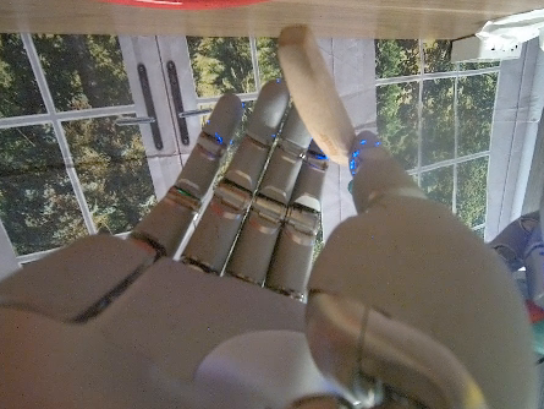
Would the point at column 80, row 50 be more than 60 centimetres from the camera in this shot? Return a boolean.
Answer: false
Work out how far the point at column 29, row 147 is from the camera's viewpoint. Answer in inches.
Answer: 16.6 inches
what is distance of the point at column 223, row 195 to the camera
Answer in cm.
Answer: 11.5 centimetres
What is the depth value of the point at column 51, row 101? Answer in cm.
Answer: 41.6 centimetres
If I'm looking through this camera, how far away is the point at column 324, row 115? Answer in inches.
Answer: 4.2 inches
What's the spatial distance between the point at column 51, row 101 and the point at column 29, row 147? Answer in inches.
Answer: 2.9 inches
